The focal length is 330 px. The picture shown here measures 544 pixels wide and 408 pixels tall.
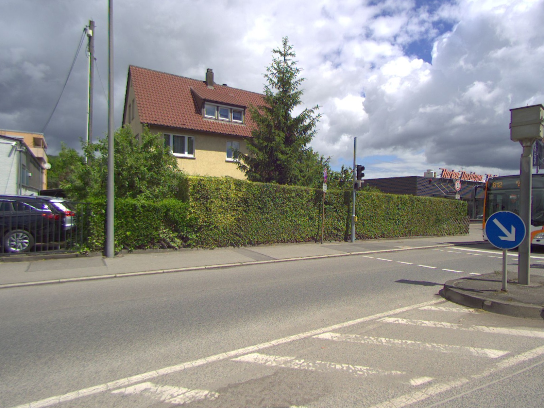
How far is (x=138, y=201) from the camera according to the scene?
373 inches

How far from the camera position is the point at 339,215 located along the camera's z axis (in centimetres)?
1379

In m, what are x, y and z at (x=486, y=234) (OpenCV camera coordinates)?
(3.56, 0.48, 5.44)

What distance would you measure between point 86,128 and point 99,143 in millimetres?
609

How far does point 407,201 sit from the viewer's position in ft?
53.6

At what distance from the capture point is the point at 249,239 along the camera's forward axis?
38.0 ft

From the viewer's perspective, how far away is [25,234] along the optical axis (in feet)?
29.0

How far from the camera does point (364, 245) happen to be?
12.3 m

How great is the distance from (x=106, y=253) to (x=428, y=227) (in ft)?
49.5

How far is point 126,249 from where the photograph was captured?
373 inches

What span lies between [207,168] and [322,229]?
1318 cm

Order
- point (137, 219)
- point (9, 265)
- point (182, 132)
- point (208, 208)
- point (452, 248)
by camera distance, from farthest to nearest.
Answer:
1. point (182, 132)
2. point (452, 248)
3. point (208, 208)
4. point (137, 219)
5. point (9, 265)

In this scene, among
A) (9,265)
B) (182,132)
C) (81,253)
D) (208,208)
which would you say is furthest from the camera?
(182,132)

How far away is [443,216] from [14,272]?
18275 millimetres

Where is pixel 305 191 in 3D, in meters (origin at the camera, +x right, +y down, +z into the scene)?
(1.31, -0.47, 12.84)

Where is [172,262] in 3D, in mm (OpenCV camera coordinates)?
(-2478, 1395, 8418)

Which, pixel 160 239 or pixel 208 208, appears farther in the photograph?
pixel 208 208

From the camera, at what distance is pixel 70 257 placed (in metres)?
8.45

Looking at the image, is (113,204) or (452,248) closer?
(113,204)

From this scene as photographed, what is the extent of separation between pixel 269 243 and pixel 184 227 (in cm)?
311

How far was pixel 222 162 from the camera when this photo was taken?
24798 mm

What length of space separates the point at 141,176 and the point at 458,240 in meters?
13.4
